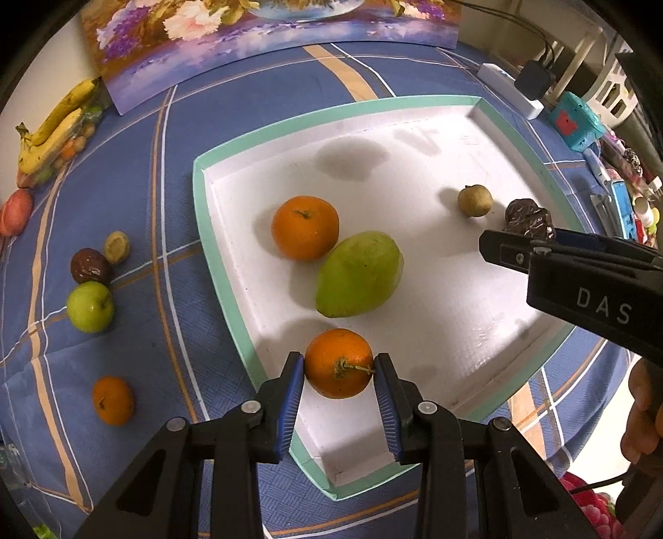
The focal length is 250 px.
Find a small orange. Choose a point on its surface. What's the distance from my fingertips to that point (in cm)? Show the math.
Where the fingertips would meet: at (334, 357), depth ≈ 13.1 cm
Small orange: at (305, 225), depth ≈ 12.8 cm
Forward = object depth - fingertip depth = 12.8 - 13.1 = -0.3 cm
Right of the fingertips ≈ -1.5 cm
Down from the fingertips ≈ -6.9 cm
Total distance = √(forward² + right² + down²) = √((-0.3)² + (-1.5)² + (-6.9)²) = 7.1 cm
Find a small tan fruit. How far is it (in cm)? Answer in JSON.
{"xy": [475, 199], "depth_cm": 15.1}
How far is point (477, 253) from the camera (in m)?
0.163
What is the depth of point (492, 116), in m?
0.184
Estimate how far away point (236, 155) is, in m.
0.157
